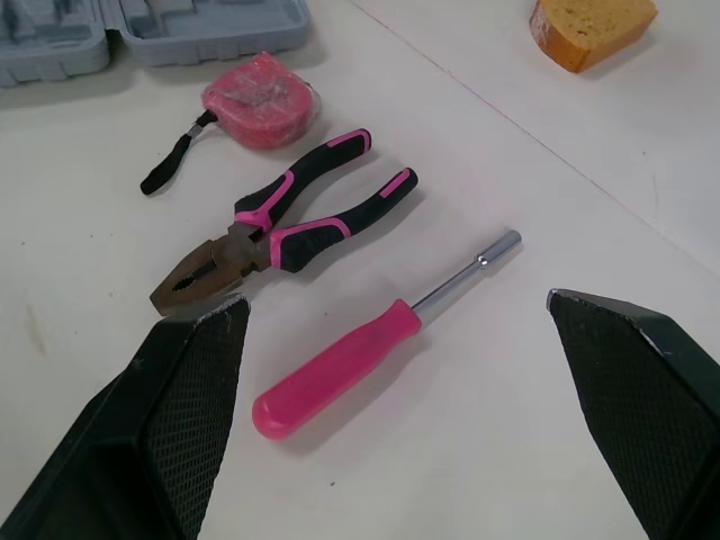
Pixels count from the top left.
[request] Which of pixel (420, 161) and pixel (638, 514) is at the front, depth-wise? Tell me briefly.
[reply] Pixel (638, 514), it seems.
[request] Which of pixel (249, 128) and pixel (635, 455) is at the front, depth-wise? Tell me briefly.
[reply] Pixel (635, 455), it seems.
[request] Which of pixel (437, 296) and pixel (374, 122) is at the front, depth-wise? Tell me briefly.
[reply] Pixel (437, 296), it seems.
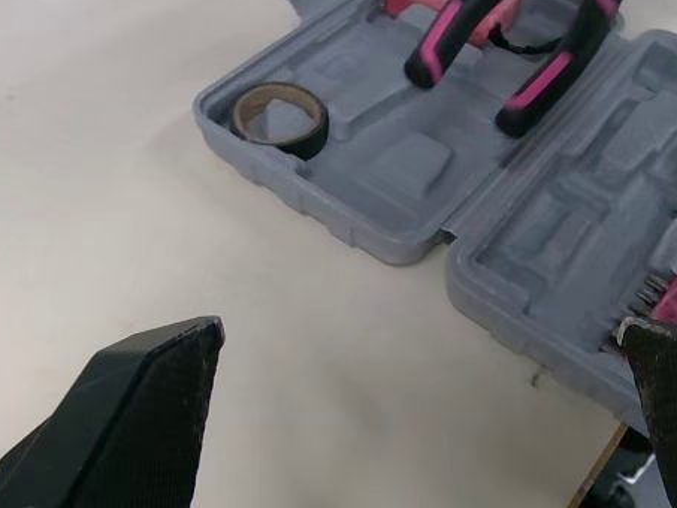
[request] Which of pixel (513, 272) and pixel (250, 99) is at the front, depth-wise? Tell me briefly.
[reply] Pixel (513, 272), it seems.
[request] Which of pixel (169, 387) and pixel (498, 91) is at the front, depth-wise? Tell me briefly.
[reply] Pixel (169, 387), it seems.
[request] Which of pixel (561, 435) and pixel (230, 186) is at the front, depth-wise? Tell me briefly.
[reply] Pixel (561, 435), it seems.
